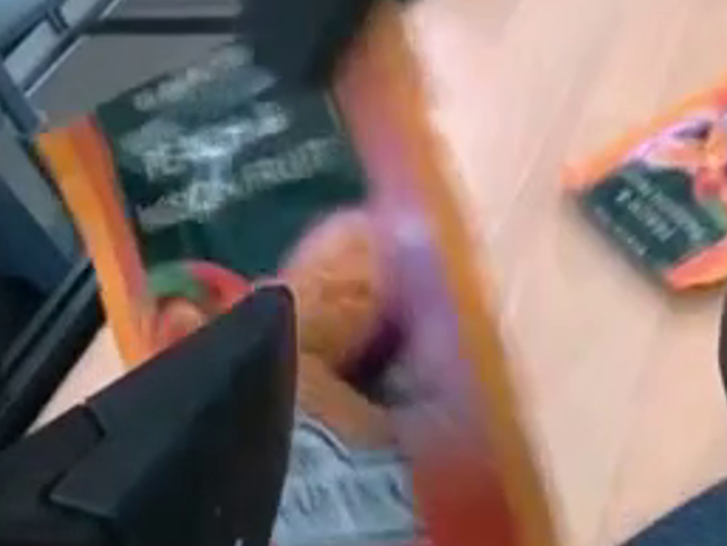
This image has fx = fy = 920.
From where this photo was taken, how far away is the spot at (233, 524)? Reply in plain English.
Looking through the camera, the spot at (233, 524) is about 9.5 cm away.
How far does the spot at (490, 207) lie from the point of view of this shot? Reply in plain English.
The estimated depth of the spot at (490, 207) from the camera is 29.9 cm.
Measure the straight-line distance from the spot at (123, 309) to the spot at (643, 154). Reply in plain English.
The distance separating the spot at (123, 309) and the spot at (643, 154) is roughly 20.2 cm.
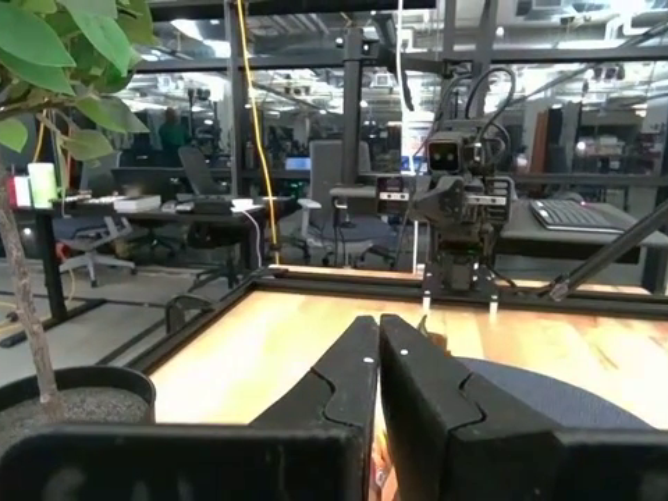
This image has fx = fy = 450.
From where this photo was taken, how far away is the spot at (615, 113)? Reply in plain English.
Looking through the camera, the spot at (615, 113) is about 313.2 cm away.
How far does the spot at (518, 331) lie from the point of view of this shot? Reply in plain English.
The estimated depth of the spot at (518, 331) from the camera is 64.4 cm.
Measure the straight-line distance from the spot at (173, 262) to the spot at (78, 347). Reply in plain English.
The distance separating the spot at (173, 262) and the spot at (78, 347) is roughly 149.7 cm.
